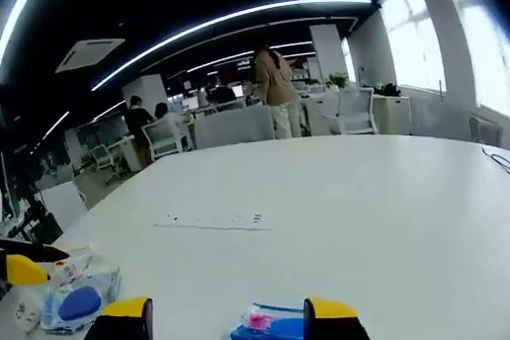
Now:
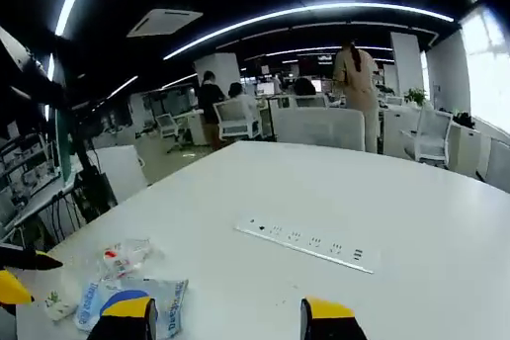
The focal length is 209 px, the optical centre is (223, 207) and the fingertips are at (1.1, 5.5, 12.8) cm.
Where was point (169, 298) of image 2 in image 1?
[107, 285]
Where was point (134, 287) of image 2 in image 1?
[81, 285]
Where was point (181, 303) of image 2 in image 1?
[117, 287]
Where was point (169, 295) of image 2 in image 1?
[107, 283]
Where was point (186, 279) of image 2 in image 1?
[118, 267]
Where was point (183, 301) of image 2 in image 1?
[119, 286]
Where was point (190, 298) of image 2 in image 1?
[123, 282]
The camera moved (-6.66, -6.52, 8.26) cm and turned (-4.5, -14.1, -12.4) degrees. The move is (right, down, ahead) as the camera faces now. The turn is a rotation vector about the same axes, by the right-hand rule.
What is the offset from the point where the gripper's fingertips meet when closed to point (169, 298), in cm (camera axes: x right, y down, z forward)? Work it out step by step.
In image 1: (107, 285)
Lens distortion: significant, but it mostly cancels in the depth
With the camera's turn undone = (107, 285) rotated by (4.5, 14.1, 12.4) degrees = (158, 242)
Parallax in y = 242 - 298 = -56 px
Pixels from centre = 242 - 207 = 35 px
Depth = (focal length × move down - pixels from centre × move ahead) / parallax = (209 × (-6.52) - 35 × 8.26) / (-56) = (-1362.68 - 289.1) / (-56) = -1651.78 / (-56) = 29.5 cm
Right of the camera ≈ -8.4 cm
Down from the camera ≈ 14.3 cm
From the fingertips = (right, down, depth) - fingertips = (-8.4, 14.3, 29.5) - (1.1, 5.5, 12.8) = (-9.5, 8.8, 16.7) cm
Would the fingertips close on that exact spot? no
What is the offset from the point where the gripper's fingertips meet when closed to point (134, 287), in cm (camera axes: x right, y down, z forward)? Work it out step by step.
In image 1: (81, 285)
Lens distortion: significant, but it mostly cancels in the depth
With the camera's turn undone = (81, 285) rotated by (4.5, 14.1, 12.4) degrees = (139, 236)
Parallax in y = 236 - 287 = -51 px
Pixels from centre = 236 - 207 = 29 px
Depth = (focal length × move down - pixels from centre × move ahead) / parallax = (209 × (-6.52) - 29 × 8.26) / (-51) = (-1362.68 - 239.54) / (-51) = -1602.22 / (-51) = 31.4 cm
Right of the camera ≈ -15.0 cm
Down from the camera ≈ 13.6 cm
From the fingertips = (right, down, depth) - fingertips = (-15.0, 13.6, 31.4) - (1.1, 5.5, 12.8) = (-16.1, 8.1, 18.6) cm
Would the fingertips close on that exact spot? no
